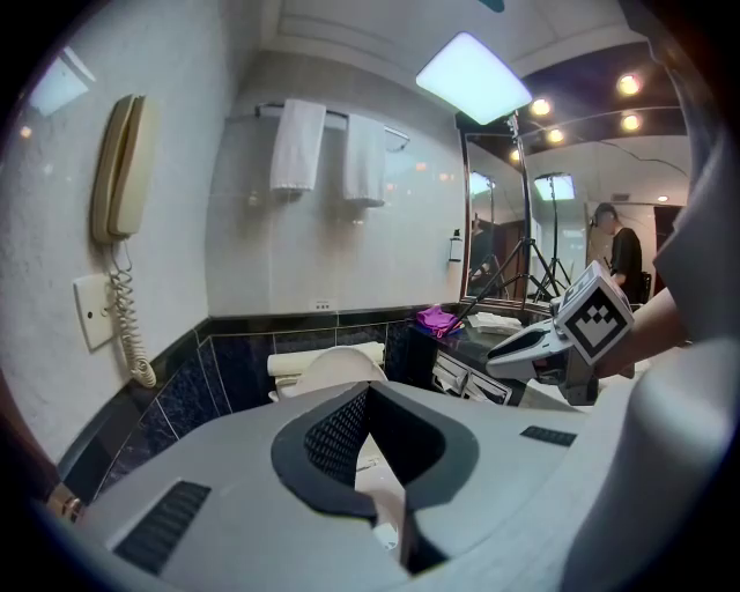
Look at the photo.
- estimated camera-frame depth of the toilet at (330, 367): 48 cm.
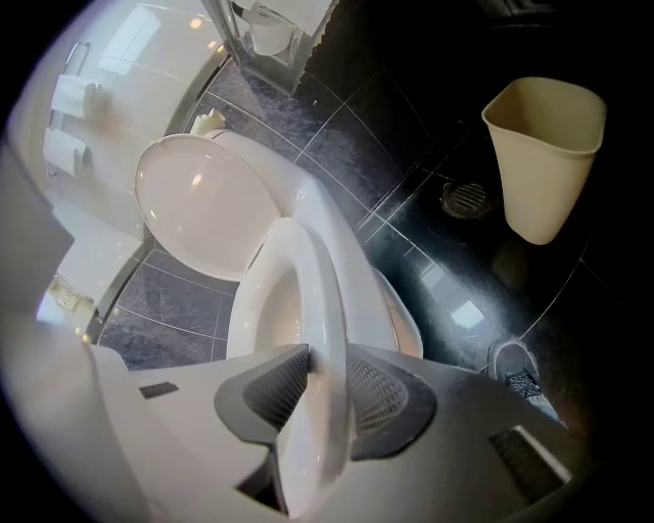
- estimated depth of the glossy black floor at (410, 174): 60 cm.
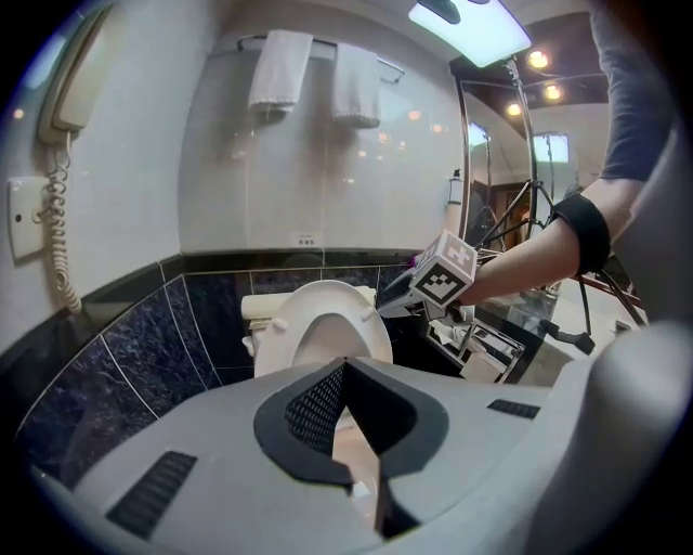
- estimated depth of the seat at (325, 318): 36 cm.
